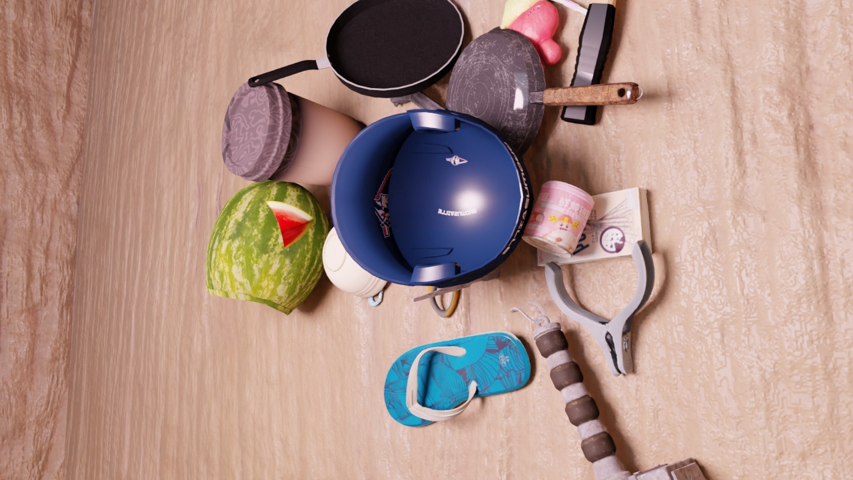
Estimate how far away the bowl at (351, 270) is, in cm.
106.9
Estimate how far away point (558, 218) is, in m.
0.72
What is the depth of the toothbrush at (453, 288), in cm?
82.6
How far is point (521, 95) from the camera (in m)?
0.81
